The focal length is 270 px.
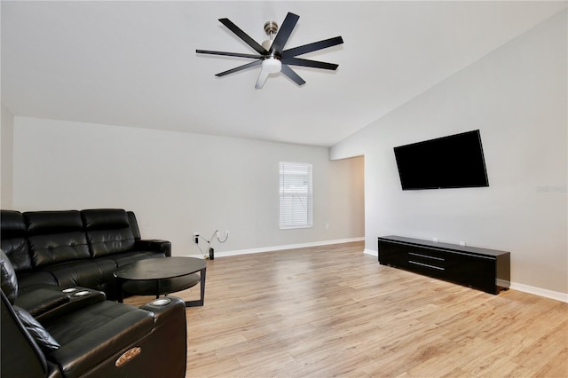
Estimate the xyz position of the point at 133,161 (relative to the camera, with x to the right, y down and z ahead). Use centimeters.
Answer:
(-262, -47, 473)

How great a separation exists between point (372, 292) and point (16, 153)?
5.31m

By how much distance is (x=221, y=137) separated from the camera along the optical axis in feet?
18.2

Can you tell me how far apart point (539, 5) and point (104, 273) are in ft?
18.6

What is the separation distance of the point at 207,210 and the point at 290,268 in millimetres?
2027

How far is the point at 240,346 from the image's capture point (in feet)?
7.14

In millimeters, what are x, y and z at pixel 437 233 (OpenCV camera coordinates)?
(2488, 724, 4391)

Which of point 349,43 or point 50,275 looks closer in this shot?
point 50,275

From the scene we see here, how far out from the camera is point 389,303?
3.00 m

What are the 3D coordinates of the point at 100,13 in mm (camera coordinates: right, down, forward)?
(-1648, -1576, 2443)

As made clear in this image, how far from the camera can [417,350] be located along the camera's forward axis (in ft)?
6.86

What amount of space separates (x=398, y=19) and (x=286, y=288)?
3.42m

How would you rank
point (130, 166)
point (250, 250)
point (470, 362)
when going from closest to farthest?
point (470, 362), point (130, 166), point (250, 250)

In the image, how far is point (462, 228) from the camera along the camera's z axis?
4.04 metres

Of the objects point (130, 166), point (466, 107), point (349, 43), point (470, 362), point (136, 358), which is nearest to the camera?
point (136, 358)

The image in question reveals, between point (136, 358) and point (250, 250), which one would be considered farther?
point (250, 250)

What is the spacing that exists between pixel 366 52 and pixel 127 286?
12.7 feet

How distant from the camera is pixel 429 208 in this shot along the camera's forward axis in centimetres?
454

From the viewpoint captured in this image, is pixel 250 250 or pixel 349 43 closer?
pixel 349 43

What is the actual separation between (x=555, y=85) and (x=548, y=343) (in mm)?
2824

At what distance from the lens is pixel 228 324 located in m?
2.55

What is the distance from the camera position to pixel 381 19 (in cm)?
291

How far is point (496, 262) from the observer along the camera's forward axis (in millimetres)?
3266
